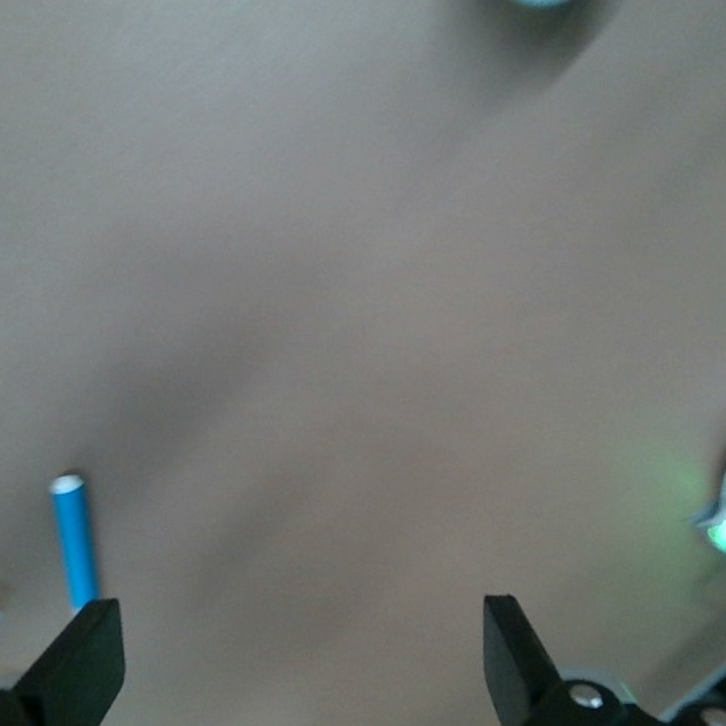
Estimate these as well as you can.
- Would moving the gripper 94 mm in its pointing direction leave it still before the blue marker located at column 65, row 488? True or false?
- true
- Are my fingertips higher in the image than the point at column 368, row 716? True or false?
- true
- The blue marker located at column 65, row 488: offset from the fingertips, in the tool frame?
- left: 0.158 m, down: 0.029 m and forward: 0.212 m
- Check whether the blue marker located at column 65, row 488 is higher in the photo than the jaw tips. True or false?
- true
